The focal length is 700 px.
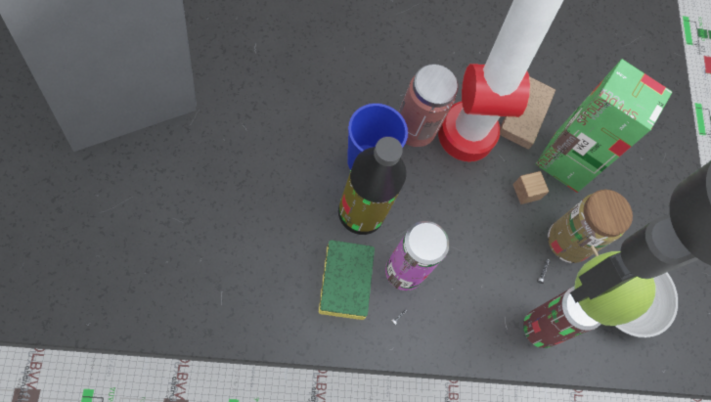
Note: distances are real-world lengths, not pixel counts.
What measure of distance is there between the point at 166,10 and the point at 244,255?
1.061ft

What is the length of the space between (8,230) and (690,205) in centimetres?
78.4

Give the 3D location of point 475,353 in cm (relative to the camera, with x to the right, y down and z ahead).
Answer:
(15.6, 19.8, 91.0)

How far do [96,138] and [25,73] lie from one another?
5.73 inches

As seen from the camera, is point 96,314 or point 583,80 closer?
point 96,314

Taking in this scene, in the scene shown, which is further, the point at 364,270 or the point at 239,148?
the point at 239,148

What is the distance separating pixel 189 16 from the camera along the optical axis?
1.03m

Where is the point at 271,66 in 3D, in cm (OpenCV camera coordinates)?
(-12.2, -19.6, 102.1)

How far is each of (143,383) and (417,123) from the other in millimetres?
901

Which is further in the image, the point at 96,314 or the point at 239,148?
the point at 239,148

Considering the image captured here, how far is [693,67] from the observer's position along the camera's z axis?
2002mm

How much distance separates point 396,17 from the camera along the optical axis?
42.69 inches

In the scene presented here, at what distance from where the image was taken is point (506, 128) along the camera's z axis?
3.335 feet

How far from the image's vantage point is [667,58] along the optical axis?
1133 millimetres

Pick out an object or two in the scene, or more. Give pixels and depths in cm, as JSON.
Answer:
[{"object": "jar", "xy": [427, 103], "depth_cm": 89.2}, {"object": "box", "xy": [532, 117], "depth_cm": 103.0}, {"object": "cube", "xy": [530, 188], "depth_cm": 97.3}, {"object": "can", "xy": [556, 321], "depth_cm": 83.1}]

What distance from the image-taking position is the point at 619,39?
1132 millimetres

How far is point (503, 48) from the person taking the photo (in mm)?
814

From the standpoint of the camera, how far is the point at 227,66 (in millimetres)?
1011
